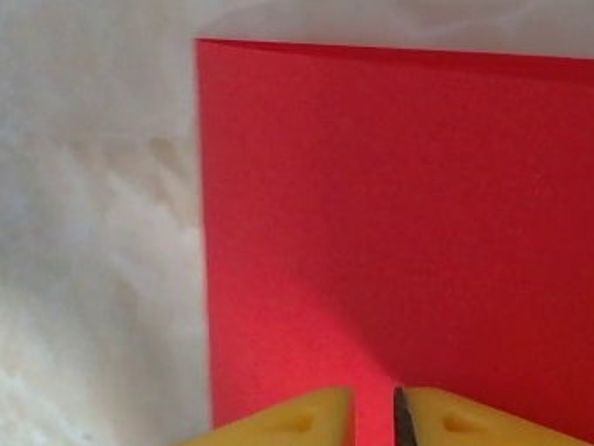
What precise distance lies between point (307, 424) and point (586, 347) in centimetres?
4.1

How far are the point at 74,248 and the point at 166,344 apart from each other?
1.67 inches

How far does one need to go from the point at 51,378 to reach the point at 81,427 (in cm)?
1.9

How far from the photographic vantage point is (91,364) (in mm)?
216

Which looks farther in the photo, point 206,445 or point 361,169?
point 361,169

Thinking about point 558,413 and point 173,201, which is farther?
point 173,201

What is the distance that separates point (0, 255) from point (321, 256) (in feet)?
0.50

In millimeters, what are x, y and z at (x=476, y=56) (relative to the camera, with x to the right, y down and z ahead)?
(25, -23, 93)

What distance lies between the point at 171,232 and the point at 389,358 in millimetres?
64

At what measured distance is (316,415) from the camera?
83 millimetres

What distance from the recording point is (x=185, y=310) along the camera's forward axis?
6.66 inches

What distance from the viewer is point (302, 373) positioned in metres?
0.14

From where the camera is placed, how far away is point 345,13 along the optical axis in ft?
0.35

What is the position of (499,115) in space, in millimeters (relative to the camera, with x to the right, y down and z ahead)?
(28, -15, 92)

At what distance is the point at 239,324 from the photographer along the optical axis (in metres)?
0.15

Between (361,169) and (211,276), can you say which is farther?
(211,276)

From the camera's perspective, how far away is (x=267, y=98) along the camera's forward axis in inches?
4.89

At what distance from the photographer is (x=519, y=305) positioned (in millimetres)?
99

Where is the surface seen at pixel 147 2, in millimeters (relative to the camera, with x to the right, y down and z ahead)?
(-31, -46, 142)

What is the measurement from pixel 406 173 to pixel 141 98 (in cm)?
7.2

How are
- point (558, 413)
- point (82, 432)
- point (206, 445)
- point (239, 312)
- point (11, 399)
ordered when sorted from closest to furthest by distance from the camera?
point (206, 445) < point (558, 413) < point (239, 312) < point (82, 432) < point (11, 399)

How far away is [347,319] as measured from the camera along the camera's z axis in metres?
0.13

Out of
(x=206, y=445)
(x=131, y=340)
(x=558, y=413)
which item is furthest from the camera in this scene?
(x=131, y=340)
